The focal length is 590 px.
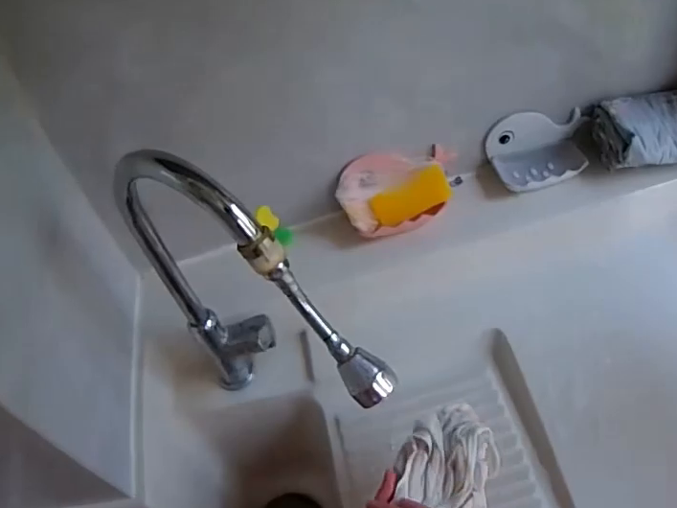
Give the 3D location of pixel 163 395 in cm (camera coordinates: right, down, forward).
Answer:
(-23.4, 18.5, 74.2)

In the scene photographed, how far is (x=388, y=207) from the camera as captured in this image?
2.532ft

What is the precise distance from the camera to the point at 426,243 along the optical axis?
0.754 metres

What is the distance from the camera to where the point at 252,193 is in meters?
0.761

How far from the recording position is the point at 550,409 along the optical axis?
623 millimetres

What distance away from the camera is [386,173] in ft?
2.552

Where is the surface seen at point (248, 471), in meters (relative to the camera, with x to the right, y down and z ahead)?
(-0.145, 0.335, 0.867)

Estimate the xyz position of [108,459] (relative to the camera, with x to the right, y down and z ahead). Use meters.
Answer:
(-0.259, 0.224, 0.591)

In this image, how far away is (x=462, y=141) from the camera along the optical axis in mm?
779

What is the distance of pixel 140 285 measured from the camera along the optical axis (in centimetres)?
82.4

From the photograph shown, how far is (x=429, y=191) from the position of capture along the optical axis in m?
0.766

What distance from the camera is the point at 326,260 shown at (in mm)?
774
